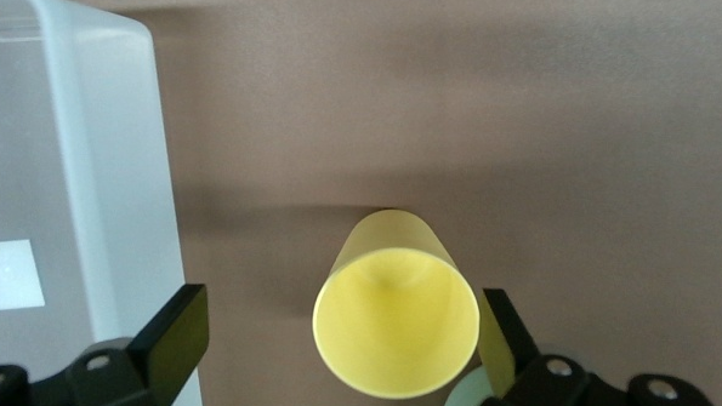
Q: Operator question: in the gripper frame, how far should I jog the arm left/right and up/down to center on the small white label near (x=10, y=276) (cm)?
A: left 22.1, down 3.8
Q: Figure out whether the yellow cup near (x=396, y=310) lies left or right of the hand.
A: right
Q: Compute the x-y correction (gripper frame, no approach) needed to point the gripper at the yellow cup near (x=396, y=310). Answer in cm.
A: right 2.4, down 5.3
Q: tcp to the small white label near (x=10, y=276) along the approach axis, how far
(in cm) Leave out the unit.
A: 12.8
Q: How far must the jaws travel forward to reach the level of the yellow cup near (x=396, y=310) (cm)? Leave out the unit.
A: 11.5
